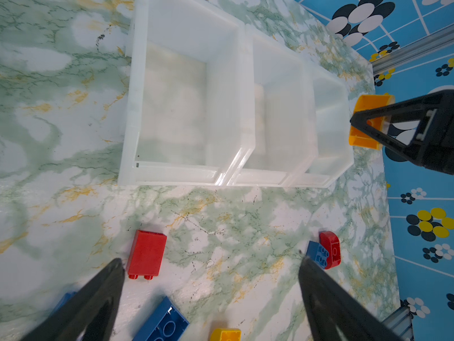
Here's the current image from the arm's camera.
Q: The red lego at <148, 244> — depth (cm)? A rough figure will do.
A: The camera is 20 centimeters from the red lego at <148, 244>.
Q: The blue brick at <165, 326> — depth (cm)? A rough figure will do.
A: The camera is 20 centimeters from the blue brick at <165, 326>.
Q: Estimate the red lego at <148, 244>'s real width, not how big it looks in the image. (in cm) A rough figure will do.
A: 3 centimeters wide.
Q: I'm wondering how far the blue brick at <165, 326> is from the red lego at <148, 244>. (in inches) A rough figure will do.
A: About 3 inches, straight-line.
